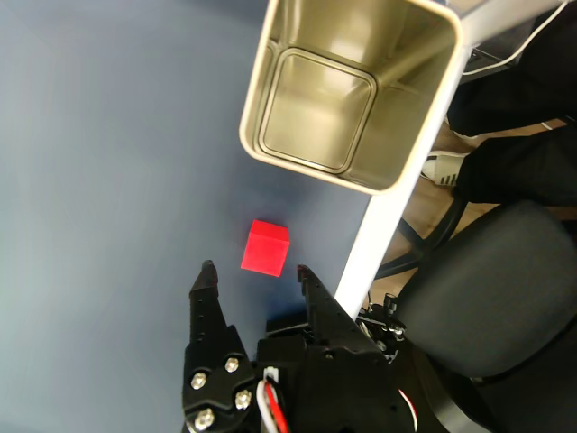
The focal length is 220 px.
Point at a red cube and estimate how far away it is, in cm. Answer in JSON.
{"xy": [266, 247], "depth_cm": 17.1}
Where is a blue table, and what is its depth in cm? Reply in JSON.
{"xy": [99, 162], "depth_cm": 18.7}
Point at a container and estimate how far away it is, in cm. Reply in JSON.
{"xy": [352, 89], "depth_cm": 17.4}
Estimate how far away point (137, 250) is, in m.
0.20
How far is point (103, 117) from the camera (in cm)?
18.0
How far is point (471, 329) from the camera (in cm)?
45.3
